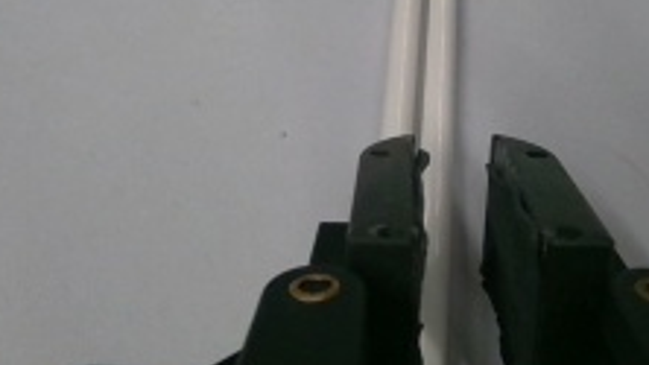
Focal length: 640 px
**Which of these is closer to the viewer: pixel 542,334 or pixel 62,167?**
Looks like pixel 542,334.

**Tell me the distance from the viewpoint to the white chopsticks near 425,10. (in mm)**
140 mm.

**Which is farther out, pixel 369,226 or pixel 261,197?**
Pixel 261,197 is the farther one.

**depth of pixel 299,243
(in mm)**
Looks like 129 mm.

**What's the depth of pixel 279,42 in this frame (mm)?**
It's roughly 144 mm from the lens.

